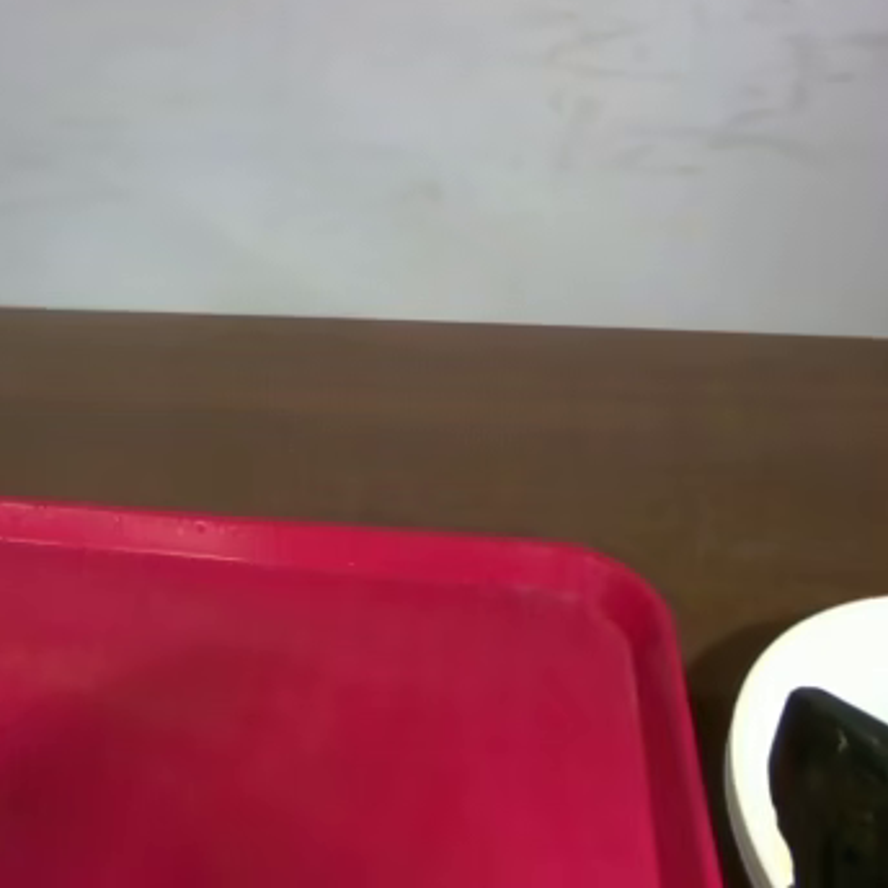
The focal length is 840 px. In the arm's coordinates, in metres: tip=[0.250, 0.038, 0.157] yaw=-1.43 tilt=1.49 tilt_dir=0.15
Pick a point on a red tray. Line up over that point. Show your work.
Red tray: pixel (305, 706)
Where the gripper would land: below the image
Offset right in the image ~ -0.031 m
Offset up in the image ~ 0.152 m
Image right, in the arm's axes = (cos(yaw), sin(yaw)) = (cos(-1.43), sin(-1.43)) = (0.140, -0.990)
Image up, in the arm's axes = (-sin(yaw), cos(yaw)) = (0.990, 0.140)
Move = offset right * image right + offset up * image up = -0.031 * (0.140, -0.990) + 0.152 * (0.990, 0.140) = (0.146, 0.052) m
Goal = tip + move = (0.250, 0.038) + (0.146, 0.052) = (0.396, 0.090) m
Length of the move = sqrt(0.146**2 + 0.052**2) = 0.155 m
Lined up before the move (within 0.02 m)? 0.155 >= 0.02, so no
